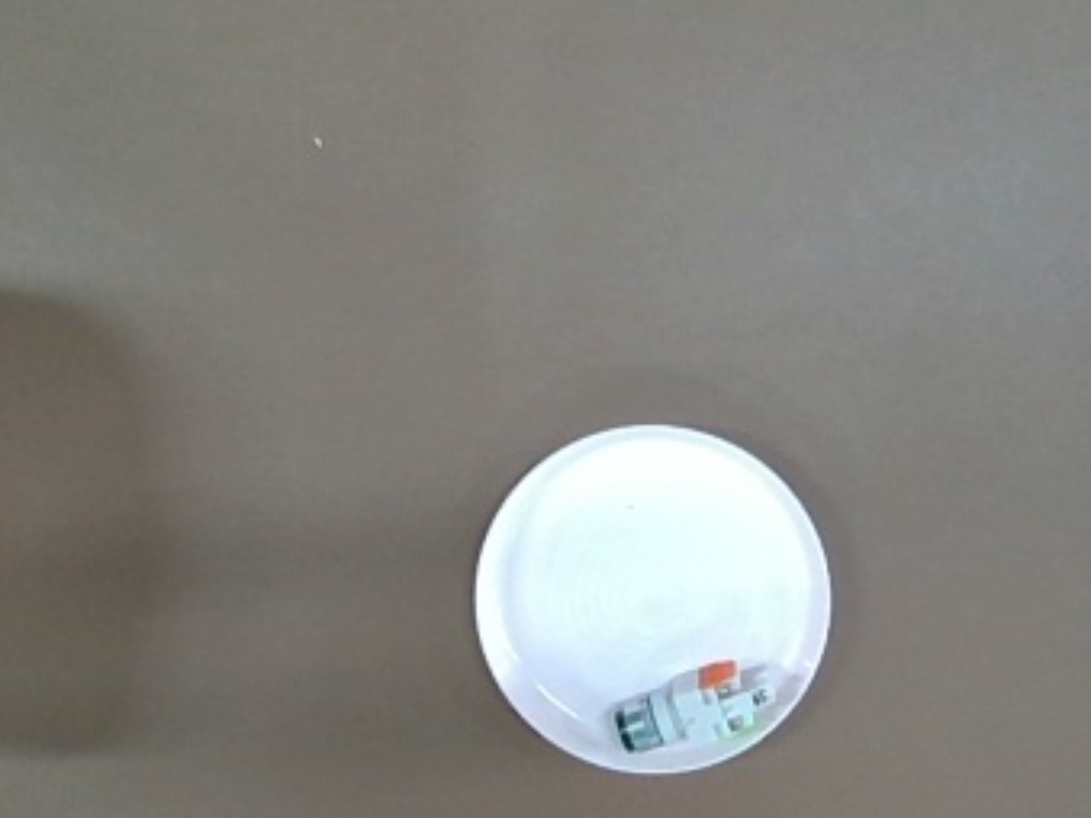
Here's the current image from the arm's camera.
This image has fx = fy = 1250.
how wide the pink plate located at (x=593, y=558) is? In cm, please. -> 18.6 cm
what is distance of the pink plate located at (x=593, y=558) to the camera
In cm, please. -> 65.7 cm
